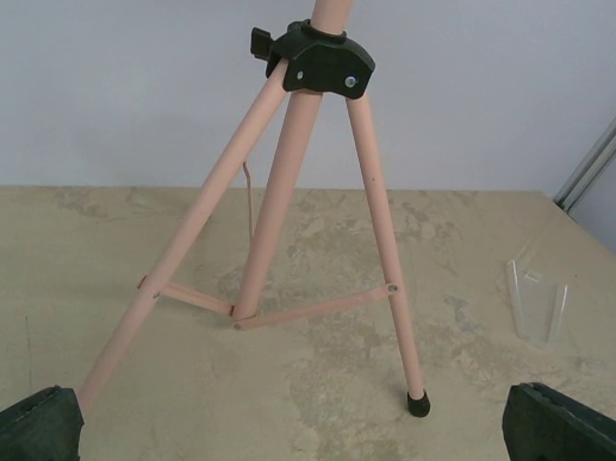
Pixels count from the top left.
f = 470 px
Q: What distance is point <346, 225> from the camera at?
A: 0.628 m.
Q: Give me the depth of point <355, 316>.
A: 0.503 m.
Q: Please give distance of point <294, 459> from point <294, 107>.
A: 0.268 m.
